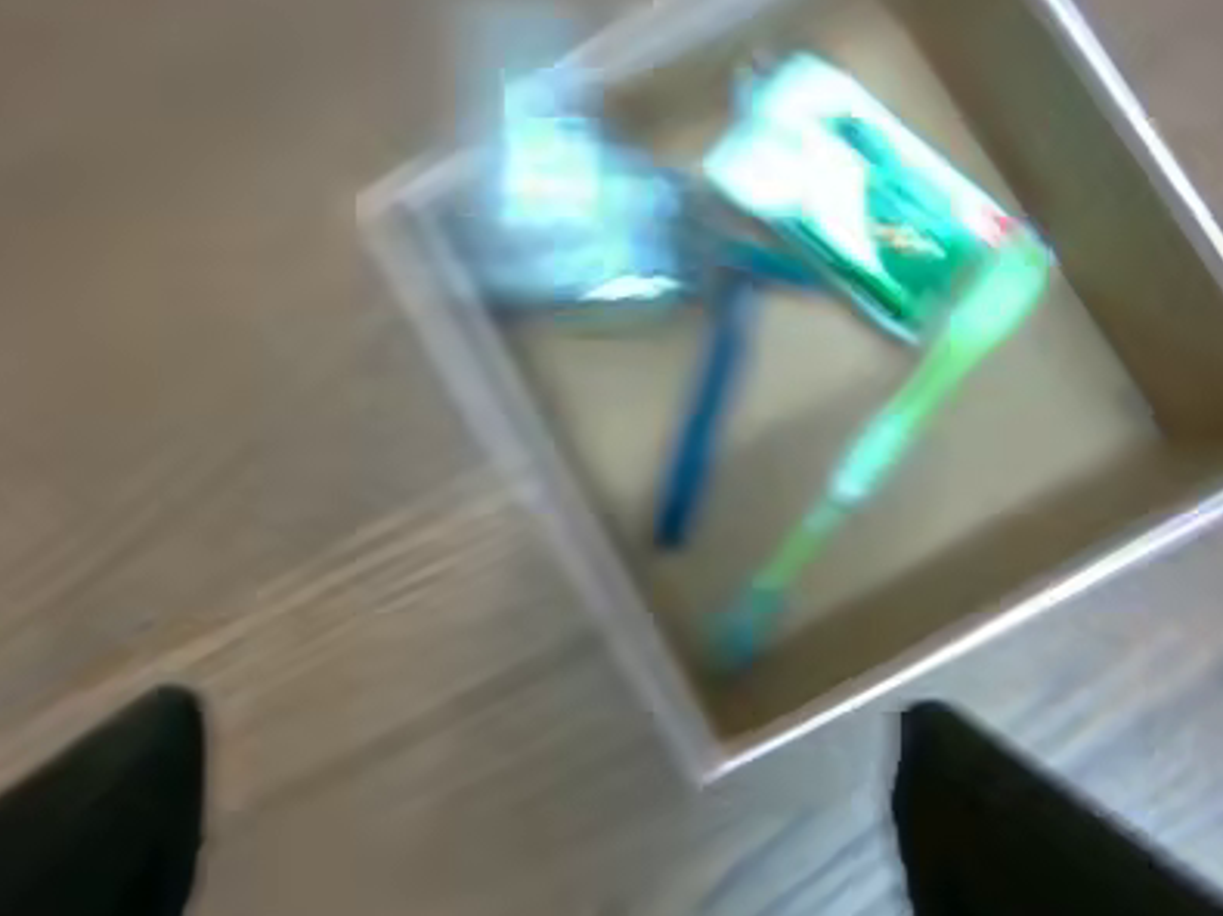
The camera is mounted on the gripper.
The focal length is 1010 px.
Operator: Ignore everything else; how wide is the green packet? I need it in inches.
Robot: 2.1
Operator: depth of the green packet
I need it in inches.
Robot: 13.5
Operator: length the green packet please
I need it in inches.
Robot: 3.9
